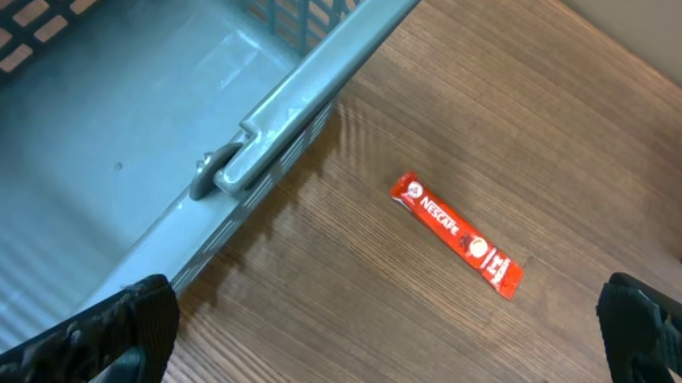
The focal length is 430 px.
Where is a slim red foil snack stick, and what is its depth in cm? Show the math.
Pixel: (499, 270)
Edge pixels: (398, 180), (517, 286)
Size in pixels = √((517 − 398)² + (286 − 180)²) = 159 px
Real size ≈ 15.8 cm
Distance = focal length × real size ÷ size in pixels = 430 × 15.8 ÷ 159 = 42.7 cm
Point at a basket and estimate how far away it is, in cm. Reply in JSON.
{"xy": [177, 28], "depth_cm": 41.6}
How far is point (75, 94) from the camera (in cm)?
38.6
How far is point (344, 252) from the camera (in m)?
0.41
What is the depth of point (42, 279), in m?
0.35
